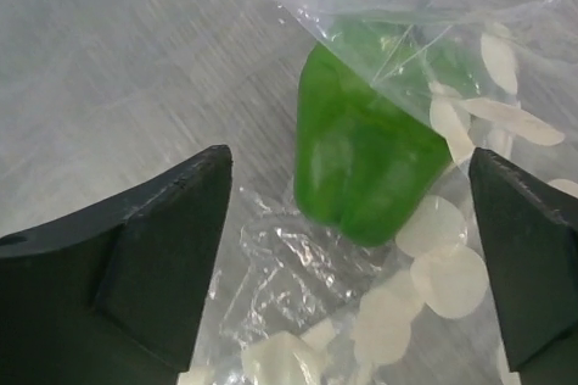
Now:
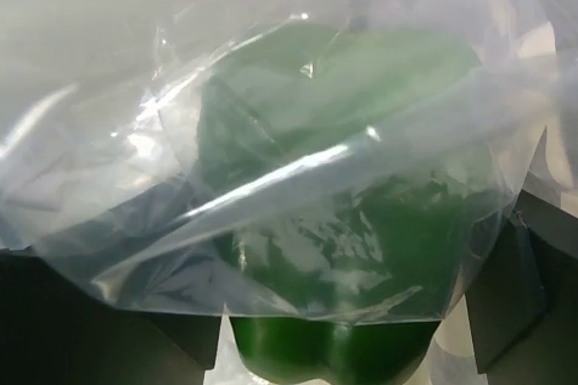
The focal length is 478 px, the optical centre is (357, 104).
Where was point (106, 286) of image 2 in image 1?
on the gripper
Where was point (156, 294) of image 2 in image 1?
on the gripper
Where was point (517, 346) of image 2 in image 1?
on the gripper
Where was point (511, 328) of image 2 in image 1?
on the gripper
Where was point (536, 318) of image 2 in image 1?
on the gripper
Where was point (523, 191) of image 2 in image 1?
on the gripper
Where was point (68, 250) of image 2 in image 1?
on the gripper
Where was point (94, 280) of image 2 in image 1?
on the gripper
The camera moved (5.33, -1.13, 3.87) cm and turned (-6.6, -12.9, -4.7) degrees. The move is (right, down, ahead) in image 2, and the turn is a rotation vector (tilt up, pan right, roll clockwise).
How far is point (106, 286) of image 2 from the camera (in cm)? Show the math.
Same point in image 1: it moves with the camera, so can't triangulate
Depth ≈ 6.4 cm
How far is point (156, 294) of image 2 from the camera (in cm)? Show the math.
Same point in image 1: it moves with the camera, so can't triangulate
Depth ≈ 8.0 cm
